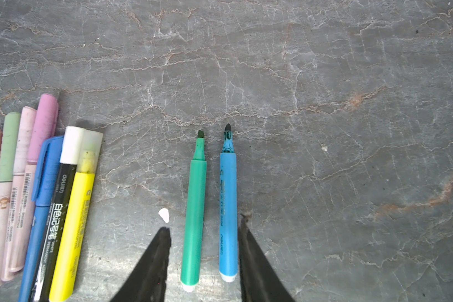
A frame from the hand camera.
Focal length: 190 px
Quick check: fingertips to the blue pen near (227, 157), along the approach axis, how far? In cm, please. I'd say 8 cm.
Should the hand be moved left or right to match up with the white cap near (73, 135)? From what I can see, left.
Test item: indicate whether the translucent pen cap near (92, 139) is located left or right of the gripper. It's left for the translucent pen cap near (92, 139).
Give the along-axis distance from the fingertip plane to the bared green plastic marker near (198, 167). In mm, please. 72 mm ahead.
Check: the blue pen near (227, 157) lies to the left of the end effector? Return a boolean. false
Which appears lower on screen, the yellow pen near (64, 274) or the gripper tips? In the picture, the yellow pen near (64, 274) appears lower than the gripper tips.
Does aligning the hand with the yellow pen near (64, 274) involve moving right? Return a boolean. false
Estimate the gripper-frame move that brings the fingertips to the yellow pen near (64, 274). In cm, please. Move the gripper 11 cm to the left, 8 cm down and 3 cm forward.
